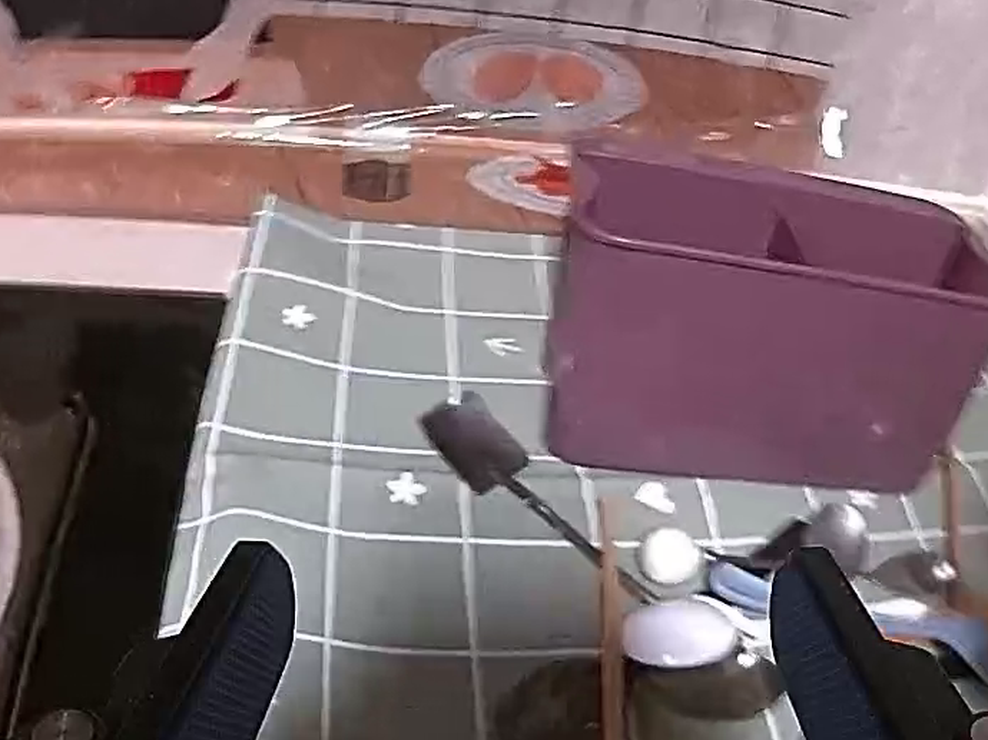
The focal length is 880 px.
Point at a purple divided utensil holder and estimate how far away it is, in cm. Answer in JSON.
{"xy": [752, 322], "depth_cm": 31.9}
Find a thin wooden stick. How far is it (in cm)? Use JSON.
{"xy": [609, 510], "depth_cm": 34.0}
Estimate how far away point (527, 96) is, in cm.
46.0
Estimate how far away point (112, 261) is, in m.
0.421
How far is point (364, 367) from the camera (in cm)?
38.7
